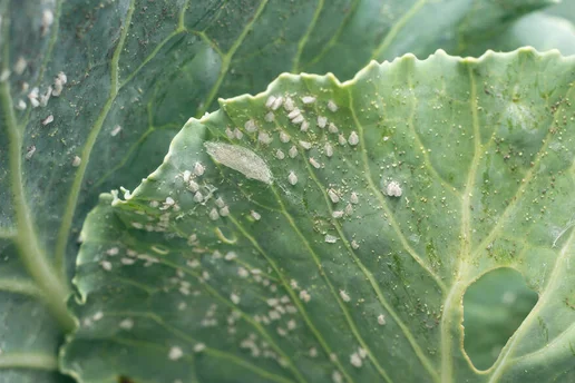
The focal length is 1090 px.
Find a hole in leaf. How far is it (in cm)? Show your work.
Pixel: (494, 313)
Opposite edges: (473, 363), (514, 269)
Span in pixels = sqrt((514 - 473)^2 + (363 - 269)^2) = 103 px
True span: about 1.2 cm
Depth = focal length * true span / span in pixels = 1090 * 1.2 / 103 = 12.7 cm
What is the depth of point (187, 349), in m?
0.112
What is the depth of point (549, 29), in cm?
11.7
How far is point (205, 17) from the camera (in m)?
0.105
